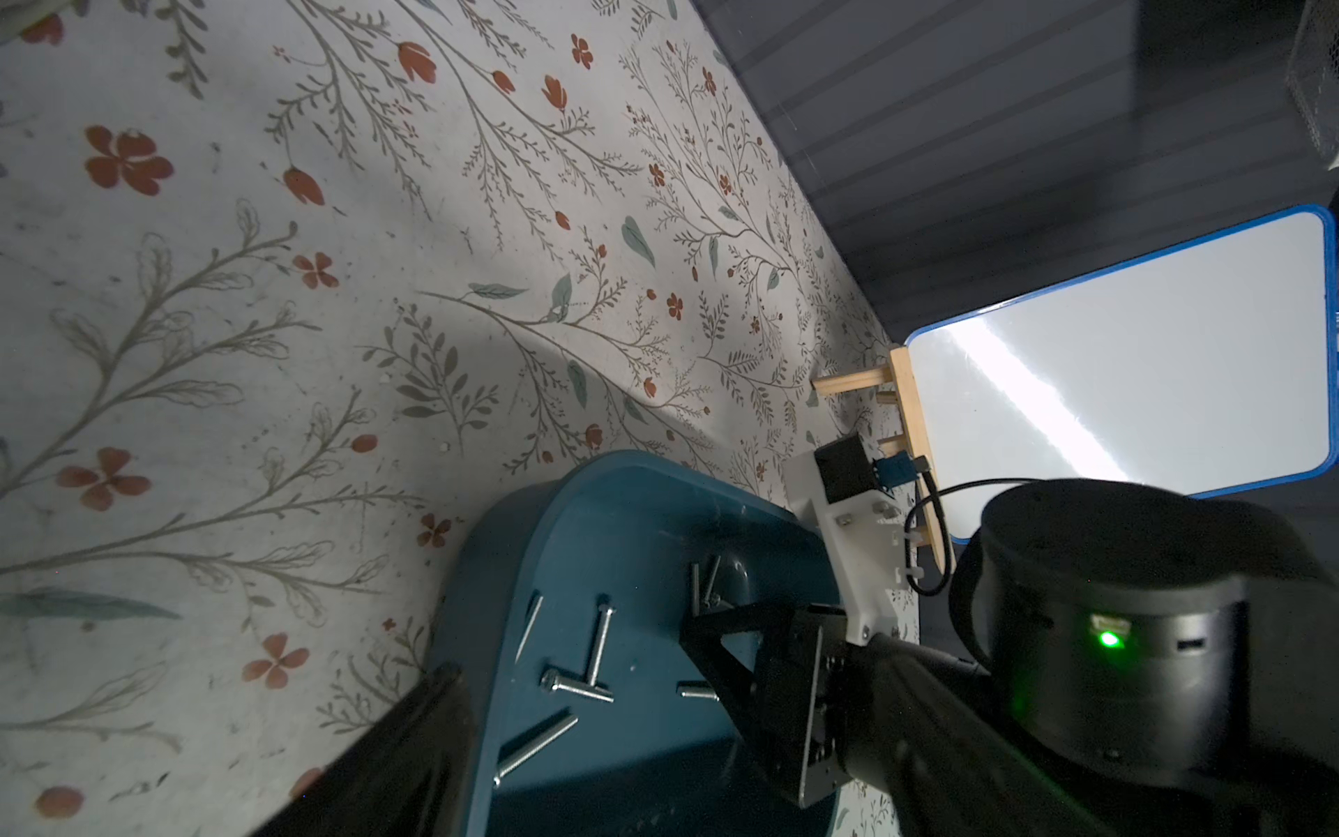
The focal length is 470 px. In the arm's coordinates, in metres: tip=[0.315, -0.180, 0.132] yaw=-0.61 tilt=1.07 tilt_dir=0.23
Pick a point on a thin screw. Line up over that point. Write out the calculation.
Thin screw: pixel (555, 684)
Spot straight below the gripper: (434, 628)
Error right in the picture ≈ 0.056 m
Error up in the picture ≈ -0.028 m
Picture right, in the arm's axes = (cos(yaw), sin(yaw)) = (cos(-0.61), sin(-0.61)) = (0.820, -0.573)
Picture up, in the arm's axes = (-sin(yaw), cos(yaw)) = (0.573, 0.820)
Move = error right × picture right + error up × picture up = 0.056 × (0.820, -0.573) + (-0.028) × (0.573, 0.820) = (0.030, -0.055) m
Target = tip + move = (0.315, -0.180) + (0.030, -0.055) = (0.345, -0.235) m
Distance to move = √(0.030² + (-0.055)²) = 0.063 m
Lined up before the move (within 0.02 m)? 0.063 ≥ 0.02, so no
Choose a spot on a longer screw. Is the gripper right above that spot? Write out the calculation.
Longer screw: pixel (607, 608)
Spot straight below the gripper: (434, 628)
Error right in the picture ≈ 0.084 m
Error up in the picture ≈ -0.002 m
Picture right, in the arm's axes = (cos(yaw), sin(yaw)) = (cos(-0.61), sin(-0.61)) = (0.820, -0.573)
Picture up, in the arm's axes = (-sin(yaw), cos(yaw)) = (0.573, 0.820)
Move = error right × picture right + error up × picture up = 0.084 × (0.820, -0.573) + (-0.002) × (0.573, 0.820) = (0.068, -0.050) m
Target = tip + move = (0.315, -0.180) + (0.068, -0.050) = (0.383, -0.230) m
Distance to move = √(0.068² + (-0.050)²) = 0.084 m
Lined up (within 0.02 m)? 0.084 ≥ 0.02, so no
